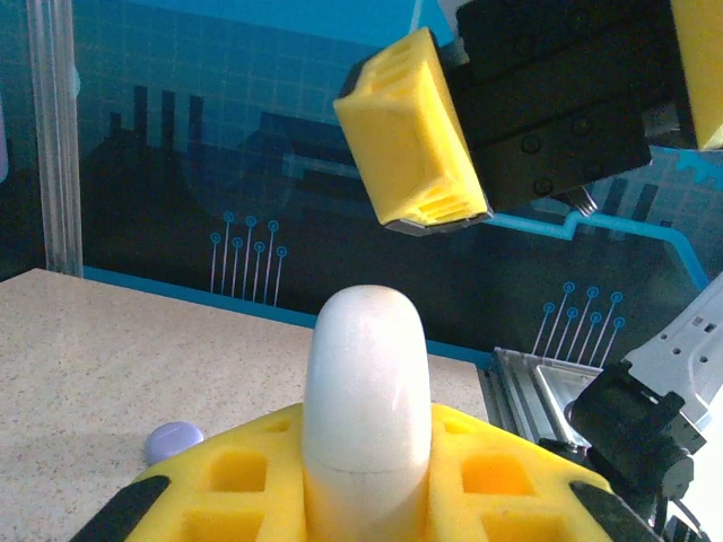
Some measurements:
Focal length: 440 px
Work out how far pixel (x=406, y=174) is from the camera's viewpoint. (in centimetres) The camera is 9cm from pixel (x=406, y=174).
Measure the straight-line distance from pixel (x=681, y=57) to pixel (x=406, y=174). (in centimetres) About 8cm, straight-line.
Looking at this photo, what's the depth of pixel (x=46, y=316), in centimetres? It's roughly 57cm from the lens.
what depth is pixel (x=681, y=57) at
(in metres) Close to 0.11m.
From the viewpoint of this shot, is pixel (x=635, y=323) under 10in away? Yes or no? no
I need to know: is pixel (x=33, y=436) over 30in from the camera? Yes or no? no
